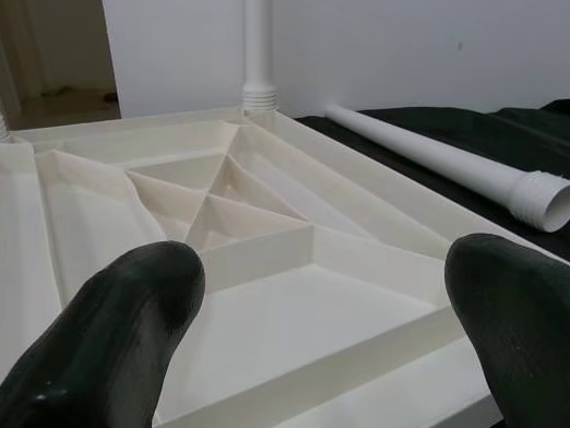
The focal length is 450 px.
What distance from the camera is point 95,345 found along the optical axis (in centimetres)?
6.1

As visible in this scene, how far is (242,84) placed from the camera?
618mm

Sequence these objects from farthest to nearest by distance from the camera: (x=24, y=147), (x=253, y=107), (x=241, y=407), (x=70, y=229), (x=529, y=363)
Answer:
(x=253, y=107) → (x=24, y=147) → (x=70, y=229) → (x=241, y=407) → (x=529, y=363)

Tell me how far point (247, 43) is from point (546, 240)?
0.393 m

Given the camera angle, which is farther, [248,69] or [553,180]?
[248,69]

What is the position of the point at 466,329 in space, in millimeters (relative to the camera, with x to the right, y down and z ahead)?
(40, 25, 96)

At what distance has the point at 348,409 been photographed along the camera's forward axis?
0.178 m

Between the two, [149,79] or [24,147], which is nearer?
[24,147]

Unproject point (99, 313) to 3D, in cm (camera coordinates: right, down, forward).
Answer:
(-2.8, 1.5, 6.6)

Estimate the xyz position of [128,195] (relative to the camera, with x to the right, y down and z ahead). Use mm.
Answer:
(-127, -15, 360)

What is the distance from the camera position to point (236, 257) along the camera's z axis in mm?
276

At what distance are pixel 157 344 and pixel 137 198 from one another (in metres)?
0.286

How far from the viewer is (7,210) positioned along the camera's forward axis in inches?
12.83

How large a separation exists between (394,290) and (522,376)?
0.199m

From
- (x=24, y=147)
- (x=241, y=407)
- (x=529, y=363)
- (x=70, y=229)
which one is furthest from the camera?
(x=24, y=147)

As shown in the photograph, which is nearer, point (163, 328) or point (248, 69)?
point (163, 328)

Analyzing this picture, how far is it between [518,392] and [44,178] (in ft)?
1.368

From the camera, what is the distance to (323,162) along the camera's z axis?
44.2 centimetres

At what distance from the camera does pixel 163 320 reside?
8.1 cm

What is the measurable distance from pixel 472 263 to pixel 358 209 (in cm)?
27.2

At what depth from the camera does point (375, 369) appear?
7.62 inches

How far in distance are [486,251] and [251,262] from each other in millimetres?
204

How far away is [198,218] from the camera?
12.71 inches
